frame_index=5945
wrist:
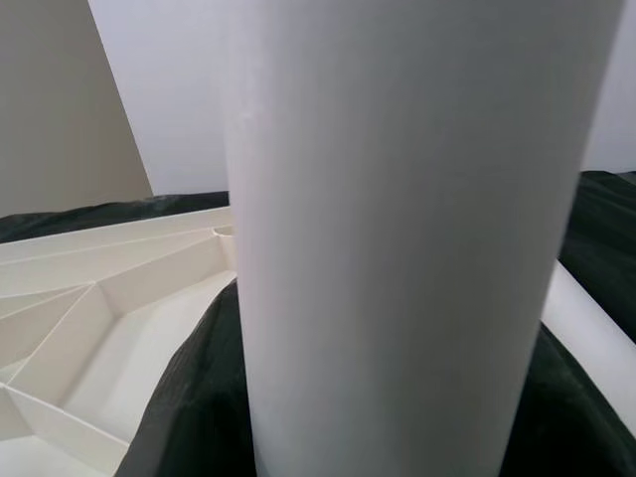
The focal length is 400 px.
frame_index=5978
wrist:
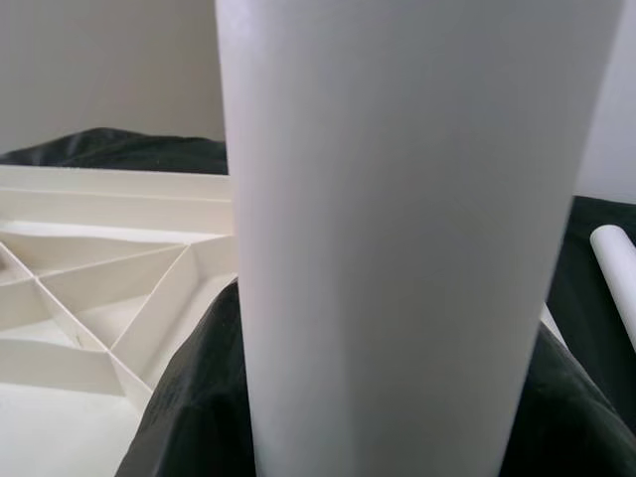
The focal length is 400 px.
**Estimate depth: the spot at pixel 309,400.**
2.2 inches

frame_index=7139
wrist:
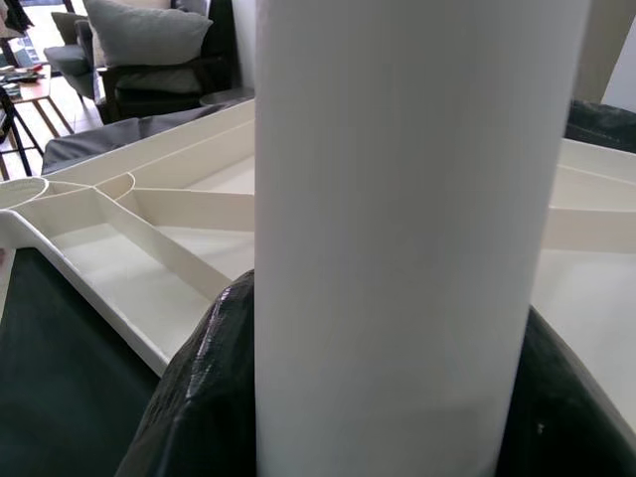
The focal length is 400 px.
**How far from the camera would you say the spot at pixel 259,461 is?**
2.4 inches

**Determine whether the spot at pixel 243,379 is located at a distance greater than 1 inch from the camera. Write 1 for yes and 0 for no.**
1

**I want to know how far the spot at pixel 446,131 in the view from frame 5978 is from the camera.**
1.9 inches

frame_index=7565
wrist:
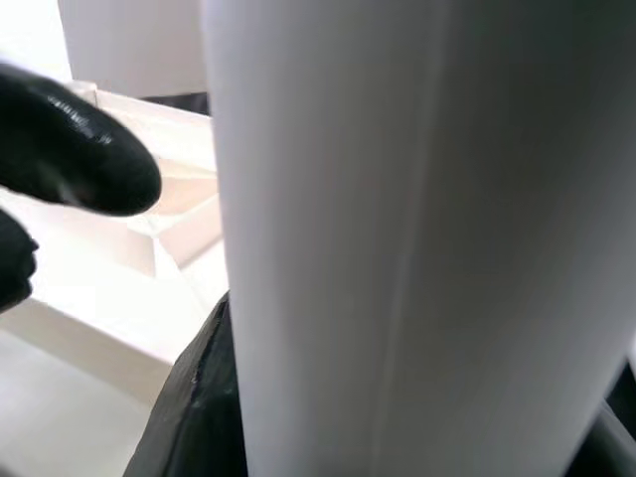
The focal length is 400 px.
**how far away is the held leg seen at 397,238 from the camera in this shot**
1.9 inches

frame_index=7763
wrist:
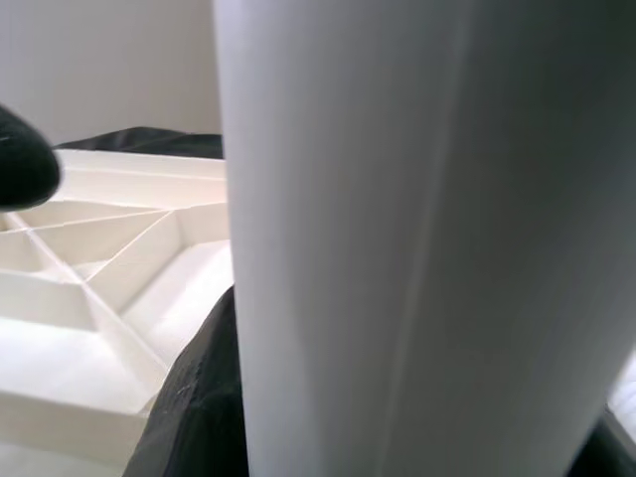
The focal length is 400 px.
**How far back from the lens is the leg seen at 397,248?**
2.1 inches

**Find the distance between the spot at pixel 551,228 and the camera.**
2.0 inches

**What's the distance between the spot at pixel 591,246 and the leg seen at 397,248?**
1.0 inches

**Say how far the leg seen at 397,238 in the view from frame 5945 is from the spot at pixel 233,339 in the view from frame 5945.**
1.2 inches

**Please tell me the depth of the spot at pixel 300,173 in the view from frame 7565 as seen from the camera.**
2.0 inches

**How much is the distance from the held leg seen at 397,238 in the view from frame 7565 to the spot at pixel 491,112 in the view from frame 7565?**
0.7 inches

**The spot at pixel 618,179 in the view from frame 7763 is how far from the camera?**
1.9 inches

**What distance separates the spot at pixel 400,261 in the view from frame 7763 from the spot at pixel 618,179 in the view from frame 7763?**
1.1 inches

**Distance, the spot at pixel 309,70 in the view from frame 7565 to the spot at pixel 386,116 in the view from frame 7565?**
0.4 inches

